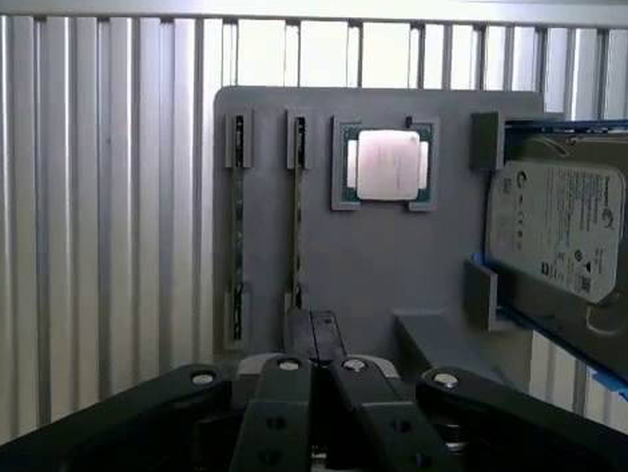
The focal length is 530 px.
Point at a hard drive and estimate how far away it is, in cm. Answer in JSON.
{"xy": [572, 234], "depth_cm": 24.1}
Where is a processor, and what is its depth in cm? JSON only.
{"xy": [388, 165], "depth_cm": 31.6}
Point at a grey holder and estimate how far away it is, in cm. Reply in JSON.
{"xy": [373, 273], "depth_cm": 33.4}
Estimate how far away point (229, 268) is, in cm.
33.7
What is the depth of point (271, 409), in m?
0.089
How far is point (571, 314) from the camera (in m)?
0.242
